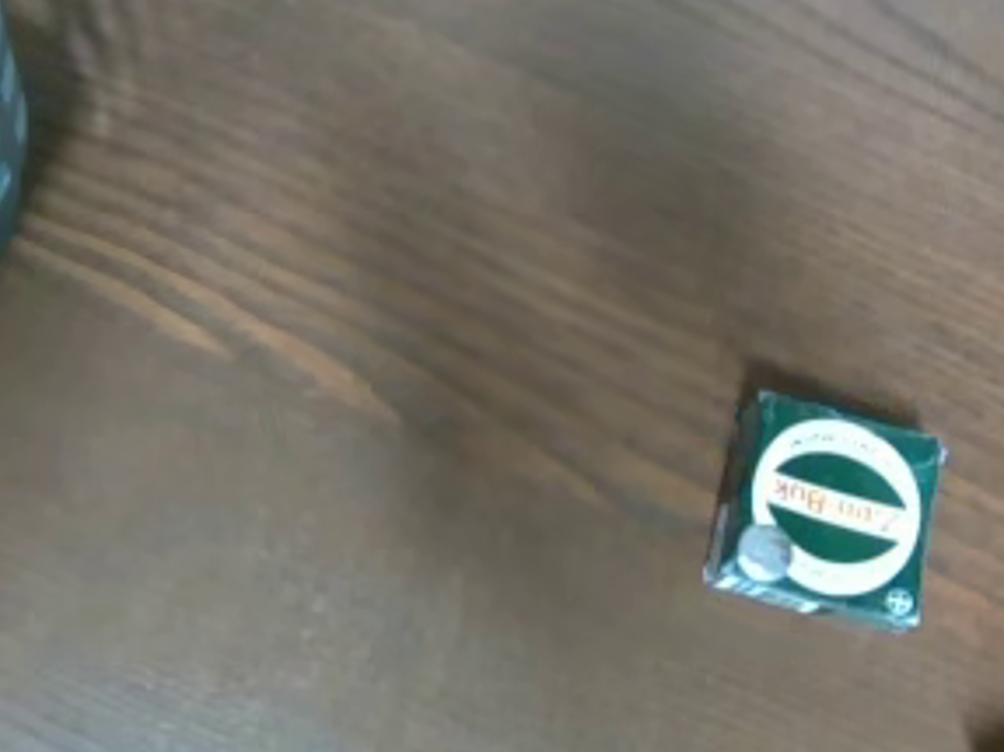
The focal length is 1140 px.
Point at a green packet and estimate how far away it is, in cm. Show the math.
Position in the image: (827, 480)
Opposite edges: (730, 489), (924, 533)
Span in pixels = sqrt((924 - 730)^2 + (533 - 489)^2) = 199 px
Physical span ≈ 6.3 cm
Depth = focal length * physical span / span in pixels = 1140 * 6.3 / 199 = 36.1 cm
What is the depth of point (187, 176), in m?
0.394
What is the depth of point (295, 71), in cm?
41.0
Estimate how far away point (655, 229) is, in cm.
40.8
